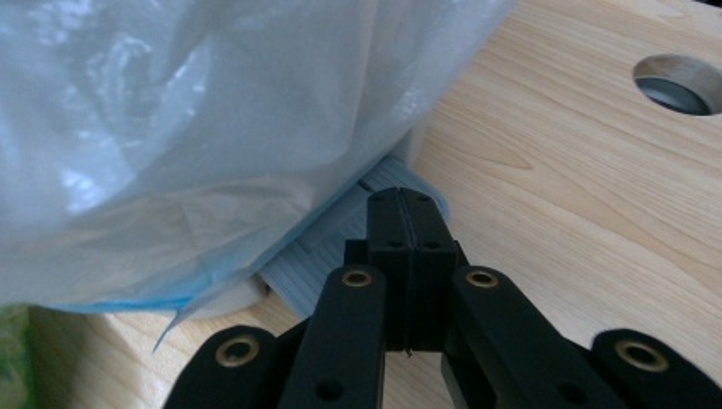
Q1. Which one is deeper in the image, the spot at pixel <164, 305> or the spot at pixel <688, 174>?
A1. spot at pixel <688, 174>

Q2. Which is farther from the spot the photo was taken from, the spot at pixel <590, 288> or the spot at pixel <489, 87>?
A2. spot at pixel <489, 87>

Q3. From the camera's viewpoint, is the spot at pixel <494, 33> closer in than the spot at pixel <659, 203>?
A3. No.

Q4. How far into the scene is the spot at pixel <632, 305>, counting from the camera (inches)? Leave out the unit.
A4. 6

